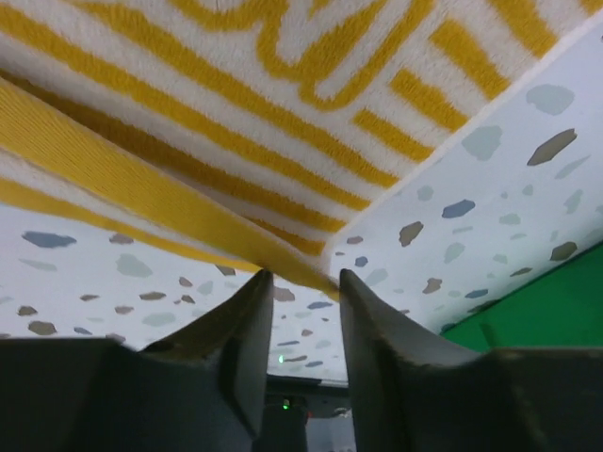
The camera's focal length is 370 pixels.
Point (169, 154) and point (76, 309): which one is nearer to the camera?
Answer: point (169, 154)
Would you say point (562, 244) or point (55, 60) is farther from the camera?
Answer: point (562, 244)
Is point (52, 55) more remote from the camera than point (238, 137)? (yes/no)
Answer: No
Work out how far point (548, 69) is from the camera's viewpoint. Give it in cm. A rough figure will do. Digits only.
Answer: 13
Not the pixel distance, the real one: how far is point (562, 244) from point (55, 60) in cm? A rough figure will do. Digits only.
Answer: 25
